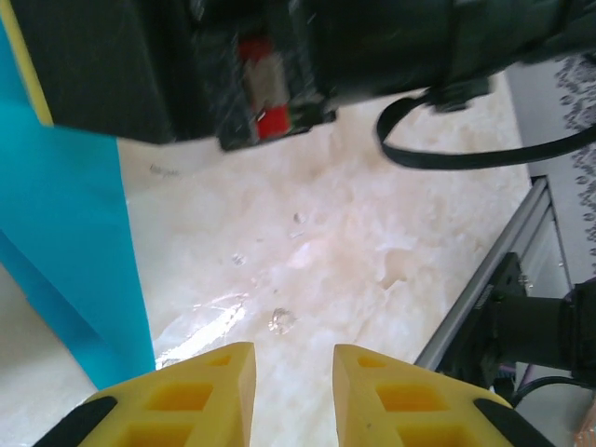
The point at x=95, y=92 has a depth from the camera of 3.3 in.
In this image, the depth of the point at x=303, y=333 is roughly 8.0 in.
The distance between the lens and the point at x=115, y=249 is 5.5 in.
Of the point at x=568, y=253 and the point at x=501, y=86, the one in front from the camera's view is the point at x=501, y=86.
